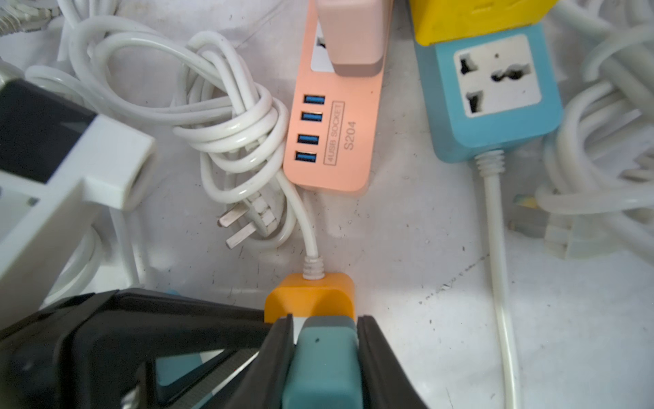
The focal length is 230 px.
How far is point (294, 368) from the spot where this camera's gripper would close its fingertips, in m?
0.020

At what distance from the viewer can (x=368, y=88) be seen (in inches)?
4.95

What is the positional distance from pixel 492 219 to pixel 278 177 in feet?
0.408

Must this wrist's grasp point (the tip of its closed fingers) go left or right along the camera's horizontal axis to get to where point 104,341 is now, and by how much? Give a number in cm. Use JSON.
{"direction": "left", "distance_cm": 7.5}

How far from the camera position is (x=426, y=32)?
110 millimetres

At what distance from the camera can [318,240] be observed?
0.155 meters

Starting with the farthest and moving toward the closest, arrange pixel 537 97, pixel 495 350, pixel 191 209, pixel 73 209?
pixel 191 209 > pixel 495 350 > pixel 537 97 > pixel 73 209

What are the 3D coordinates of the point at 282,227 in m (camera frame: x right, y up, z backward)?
(-0.028, -0.017, -0.154)

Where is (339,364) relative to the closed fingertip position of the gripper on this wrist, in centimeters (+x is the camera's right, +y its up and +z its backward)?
(0.5, -0.2, 1.6)

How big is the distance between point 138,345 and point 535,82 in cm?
19.9

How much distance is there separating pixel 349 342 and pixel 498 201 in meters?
0.109

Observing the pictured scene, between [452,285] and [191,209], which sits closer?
[452,285]

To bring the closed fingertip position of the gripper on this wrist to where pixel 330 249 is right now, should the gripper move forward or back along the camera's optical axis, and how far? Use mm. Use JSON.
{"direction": "forward", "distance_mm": 58}

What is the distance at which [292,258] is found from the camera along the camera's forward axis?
0.158m

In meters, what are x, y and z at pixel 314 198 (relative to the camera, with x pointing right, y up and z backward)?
(-0.006, 0.001, -0.158)

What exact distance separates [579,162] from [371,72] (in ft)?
0.326

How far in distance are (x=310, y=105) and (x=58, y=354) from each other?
0.135 metres

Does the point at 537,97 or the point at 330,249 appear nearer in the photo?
the point at 537,97

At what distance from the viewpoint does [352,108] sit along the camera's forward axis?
0.416ft

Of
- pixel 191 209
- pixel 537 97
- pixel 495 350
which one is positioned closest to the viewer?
pixel 537 97

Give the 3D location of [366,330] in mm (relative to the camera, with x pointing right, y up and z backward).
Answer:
(16, -44, -84)

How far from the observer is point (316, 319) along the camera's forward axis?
0.359 ft

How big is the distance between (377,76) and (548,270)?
0.459ft

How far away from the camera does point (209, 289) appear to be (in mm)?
168

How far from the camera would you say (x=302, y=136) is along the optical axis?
130mm

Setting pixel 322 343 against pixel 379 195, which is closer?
pixel 322 343

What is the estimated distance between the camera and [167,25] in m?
0.191
